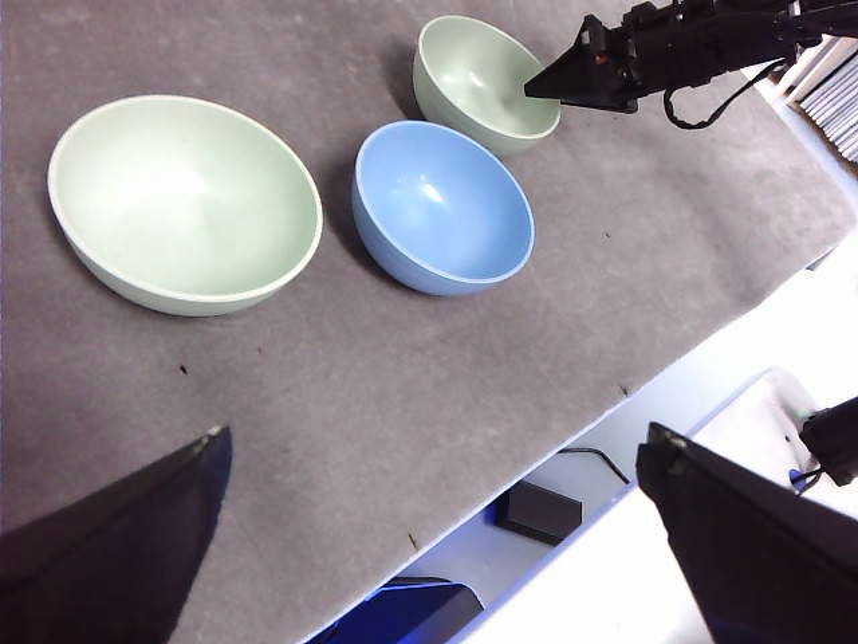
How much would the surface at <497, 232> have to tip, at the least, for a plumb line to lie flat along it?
Approximately 33°.
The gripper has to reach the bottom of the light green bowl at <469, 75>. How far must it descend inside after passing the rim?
Approximately 5.0 cm.
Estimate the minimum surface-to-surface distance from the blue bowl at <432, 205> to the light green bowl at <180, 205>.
Approximately 2.4 cm.
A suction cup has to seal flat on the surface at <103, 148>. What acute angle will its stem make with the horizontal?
Approximately 26°.
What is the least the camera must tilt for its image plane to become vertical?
Approximately 50°.
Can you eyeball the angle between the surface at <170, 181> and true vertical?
Approximately 52°.
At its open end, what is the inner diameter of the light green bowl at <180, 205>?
Approximately 13.2 cm.
